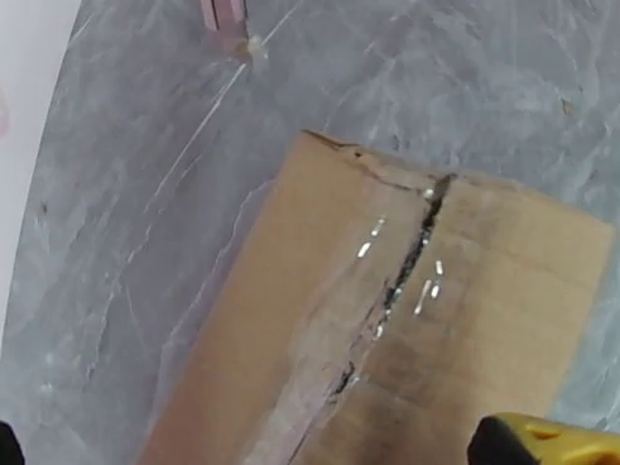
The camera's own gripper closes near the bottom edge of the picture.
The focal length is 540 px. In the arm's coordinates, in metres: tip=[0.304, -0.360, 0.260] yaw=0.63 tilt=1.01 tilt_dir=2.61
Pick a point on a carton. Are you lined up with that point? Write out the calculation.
Carton: at (464, 301)
Going straight down, the gripper lands at: (391, 429)
Error right in the image ≈ 0.026 m
Error up in the image ≈ 0.038 m
Image right, in the arm's axes = (cos(yaw), sin(yaw)) = (cos(0.63), sin(0.63)) = (0.808, 0.589)
Image up, in the arm's axes = (-sin(yaw), cos(yaw)) = (-0.589, 0.808)
Move = error right · image right + error up · image up = 0.026 · (0.808, 0.589) + 0.038 · (-0.589, 0.808) = (-0.001, 0.046) m
Target = tip + move = (0.304, -0.360) + (-0.001, 0.046) = (0.303, -0.314) m
Length of the move = √((-0.001)² + 0.046²) = 0.046 m
Lined up (within 0.02 m)? 0.046 ≥ 0.02, so no
